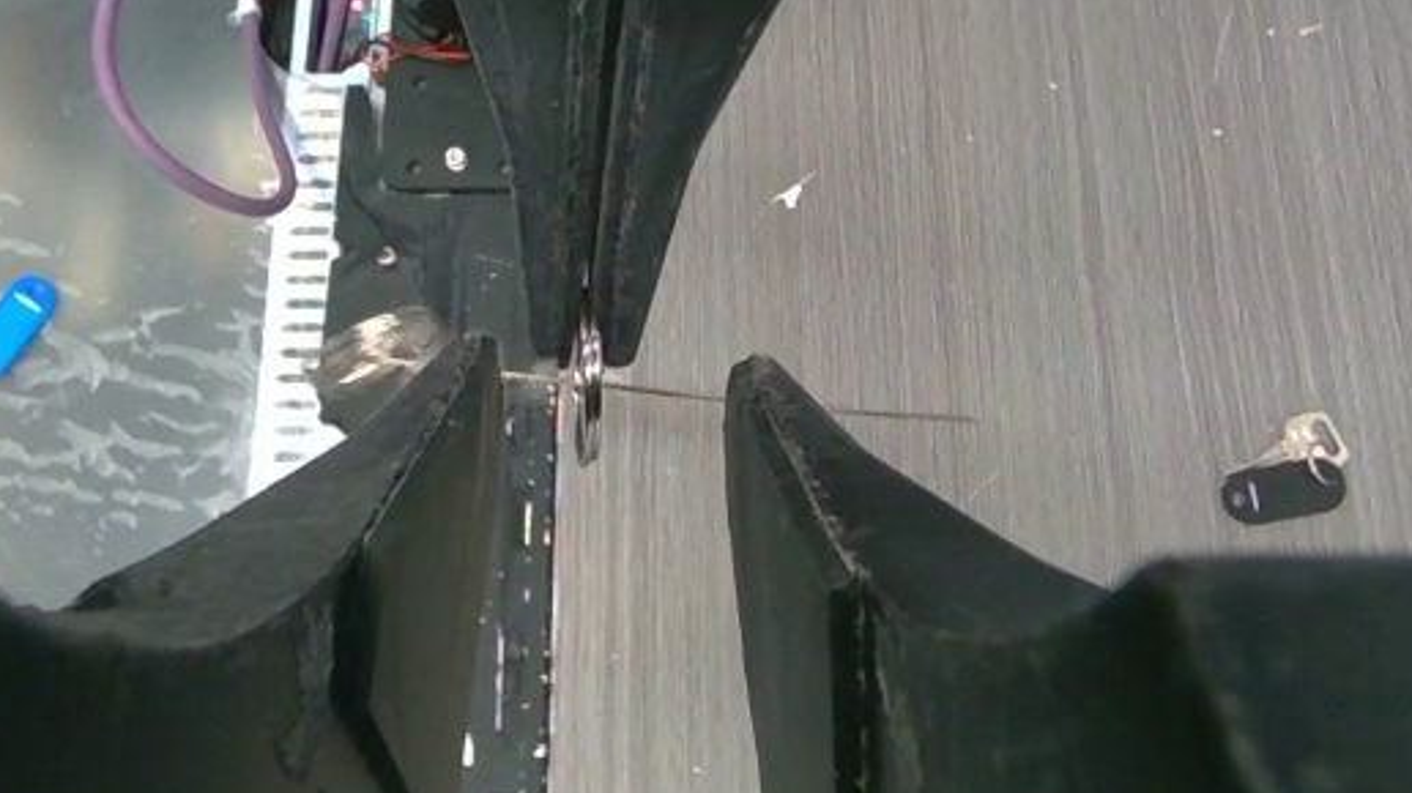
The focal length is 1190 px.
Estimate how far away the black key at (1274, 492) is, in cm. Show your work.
True size ≈ 4.8 cm
Endpoints: (1225, 501), (1343, 481)
Apparent size = √((1343 - 1225)² + (501 - 481)²) = 120 px
Depth = focal length · true size / apparent size = 1190 · 4.8 / 120 = 47.6 cm
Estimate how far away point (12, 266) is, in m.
0.526
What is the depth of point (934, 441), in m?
0.488
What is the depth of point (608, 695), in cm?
47.0
